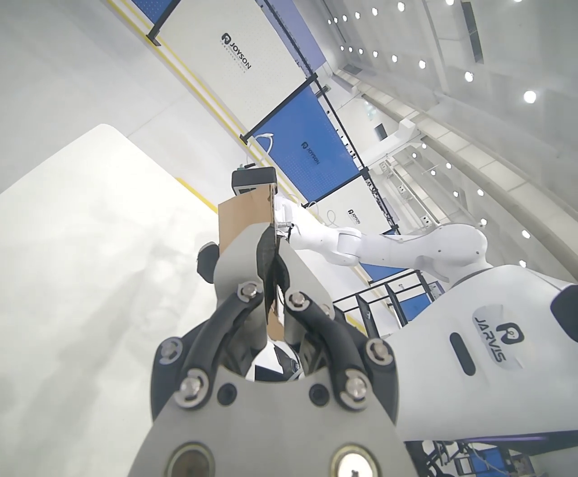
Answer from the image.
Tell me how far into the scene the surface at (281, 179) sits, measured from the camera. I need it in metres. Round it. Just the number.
3.4
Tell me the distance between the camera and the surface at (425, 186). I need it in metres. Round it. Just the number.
5.4
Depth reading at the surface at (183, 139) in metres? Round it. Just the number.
1.9
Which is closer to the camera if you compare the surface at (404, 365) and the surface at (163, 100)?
surface at (404, 365)
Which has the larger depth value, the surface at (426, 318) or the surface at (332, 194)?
surface at (332, 194)
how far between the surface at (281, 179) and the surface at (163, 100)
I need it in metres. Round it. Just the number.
1.9
